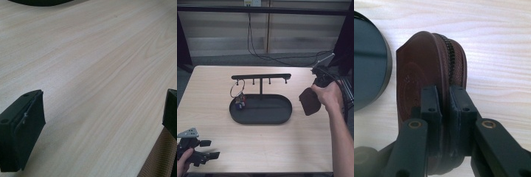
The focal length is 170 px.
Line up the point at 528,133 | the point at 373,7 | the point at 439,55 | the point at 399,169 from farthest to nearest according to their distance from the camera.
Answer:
the point at 528,133, the point at 373,7, the point at 439,55, the point at 399,169

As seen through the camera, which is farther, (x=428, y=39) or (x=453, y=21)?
(x=453, y=21)

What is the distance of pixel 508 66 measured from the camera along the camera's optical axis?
0.268m

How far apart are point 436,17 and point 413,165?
245 mm

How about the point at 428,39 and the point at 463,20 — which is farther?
the point at 463,20

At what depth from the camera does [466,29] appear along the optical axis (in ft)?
0.849

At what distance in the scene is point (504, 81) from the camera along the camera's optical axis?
268mm

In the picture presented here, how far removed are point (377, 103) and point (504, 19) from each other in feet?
0.782

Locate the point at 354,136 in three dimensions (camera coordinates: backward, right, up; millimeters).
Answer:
(-249, -140, -77)

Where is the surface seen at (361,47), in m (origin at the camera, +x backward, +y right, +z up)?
(-0.242, -0.124, 0.064)

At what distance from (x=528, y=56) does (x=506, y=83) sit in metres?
0.055

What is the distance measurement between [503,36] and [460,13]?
2.94 inches

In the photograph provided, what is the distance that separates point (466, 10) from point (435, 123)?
23.1 centimetres

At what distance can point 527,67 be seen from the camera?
27.1 cm

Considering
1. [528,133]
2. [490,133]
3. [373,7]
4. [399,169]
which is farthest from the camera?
[528,133]

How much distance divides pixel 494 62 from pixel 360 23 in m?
0.215

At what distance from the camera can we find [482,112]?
0.877 feet

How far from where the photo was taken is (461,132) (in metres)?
0.078

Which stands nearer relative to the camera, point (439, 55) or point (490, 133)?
point (490, 133)

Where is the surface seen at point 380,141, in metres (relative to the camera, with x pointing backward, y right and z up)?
(-0.253, -0.099, -0.084)

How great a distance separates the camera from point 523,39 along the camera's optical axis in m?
0.268

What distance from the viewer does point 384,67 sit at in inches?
9.73

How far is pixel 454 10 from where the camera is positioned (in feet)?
0.839
